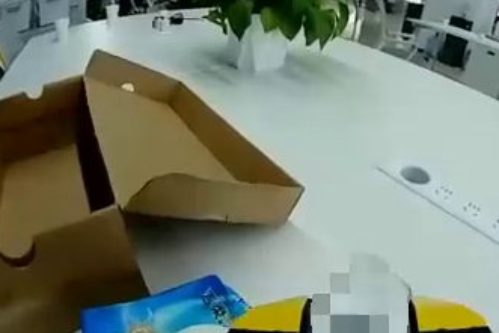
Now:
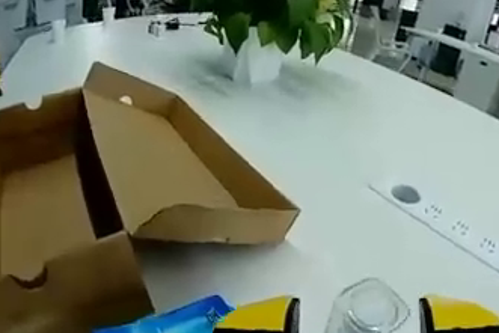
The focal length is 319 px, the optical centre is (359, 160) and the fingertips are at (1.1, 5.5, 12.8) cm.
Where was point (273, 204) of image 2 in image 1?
[275, 180]
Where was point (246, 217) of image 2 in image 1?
[244, 191]
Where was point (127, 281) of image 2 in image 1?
[119, 260]
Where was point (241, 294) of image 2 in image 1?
[241, 275]
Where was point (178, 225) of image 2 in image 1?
[172, 198]
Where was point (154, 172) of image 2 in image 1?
[153, 154]
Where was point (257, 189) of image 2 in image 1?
[257, 166]
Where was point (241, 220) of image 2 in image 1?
[240, 195]
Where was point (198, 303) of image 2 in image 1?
[193, 283]
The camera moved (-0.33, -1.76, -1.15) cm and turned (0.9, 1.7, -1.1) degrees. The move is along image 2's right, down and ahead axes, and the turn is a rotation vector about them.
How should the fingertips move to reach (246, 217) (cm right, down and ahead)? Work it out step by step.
Match in image 1: (244, 191)
Lens distortion: small
With the camera's turn undone = (244, 191) rotated by (-0.9, -1.7, 1.1) degrees = (232, 194)
Disparity in y = 194 - 217 = -23 px
Pixels from centre = 194 - 160 = 34 px
Depth = (focal length * move down - pixels from centre * move ahead) / disparity = (319 * (-1.76) - 34 * (-1.15)) / (-23) = (-561.44 - (-39.1)) / (-23) = -522.34 / (-23) = 22.7 cm
Right of the camera ≈ -8.5 cm
Down from the camera ≈ 4.3 cm
Offset = (right, down, depth) - fingertips = (-8.5, 4.3, 22.7) - (1.1, 5.5, 12.8) = (-9.6, -1.2, 9.9) cm
Would closing now pinch that exact spot? no
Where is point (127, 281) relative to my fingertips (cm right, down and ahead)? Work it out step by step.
Match in image 1: (119, 260)
Lens distortion: significant, but it mostly cancels in the depth
With the camera's turn undone = (119, 260) rotated by (-0.9, -1.7, 1.1) degrees = (101, 263)
Disparity in x = 101 - 127 = -26 px
Pixels from centre = 101 - 359 = -258 px
Depth = (focal length * move right - pixels from centre * move ahead) / disparity = (319 * (-0.33) - (-258) * (-1.15)) / (-26) = (-105.27 - 296.7) / (-26) = -401.97 / (-26) = 15.5 cm
Right of the camera ≈ -15.0 cm
Down from the camera ≈ 7.9 cm
Offset = (right, down, depth) - fingertips = (-15.0, 7.9, 15.5) - (1.1, 5.5, 12.8) = (-16.1, 2.4, 2.7) cm
Would closing now pinch that exact spot? no
